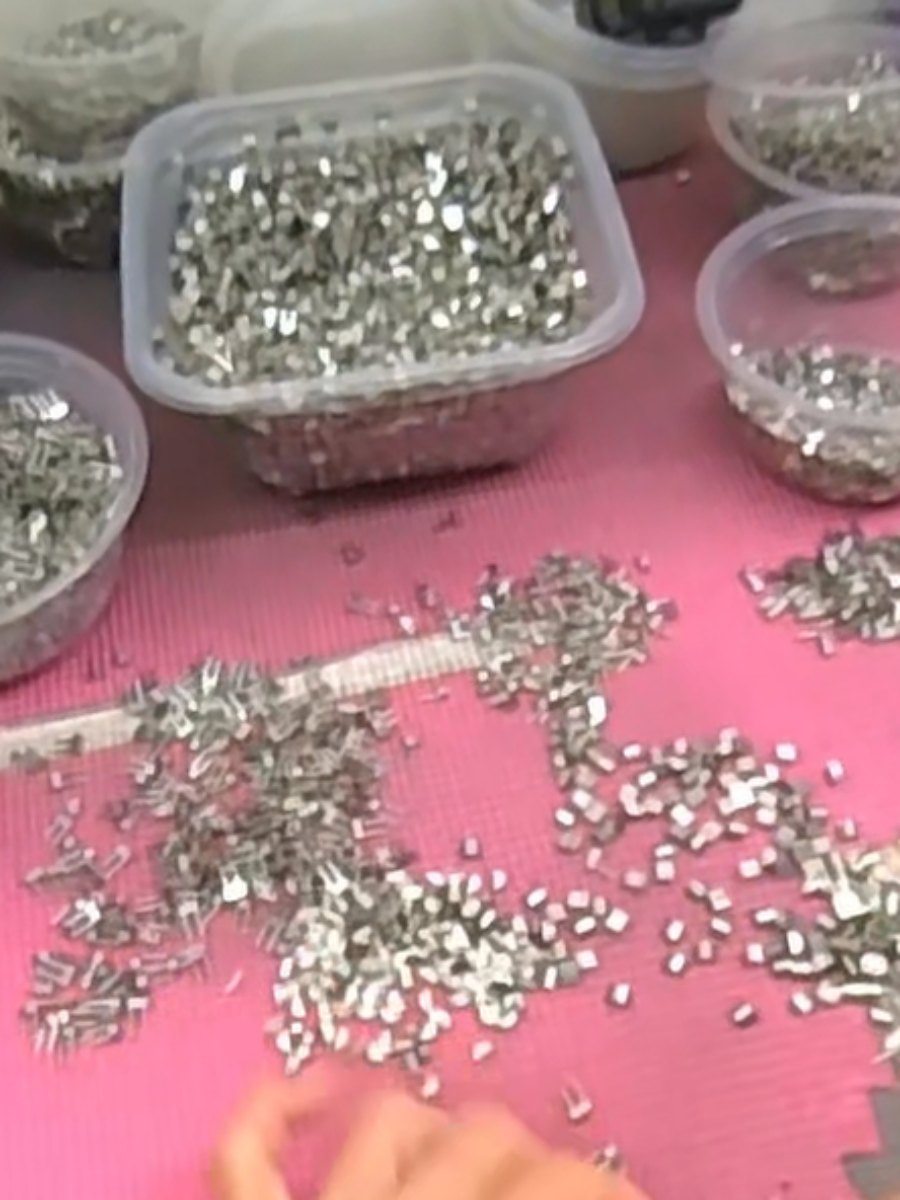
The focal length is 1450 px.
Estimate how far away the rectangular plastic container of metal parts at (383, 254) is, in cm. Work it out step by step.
Edges: (121, 277), (643, 277)
Actual size ≈ 19.8 cm
Apparent size = 643 − 121 = 522 px
Depth = focal length × actual size / apparent size = 1450 × 19.8 / 522 = 55.0 cm
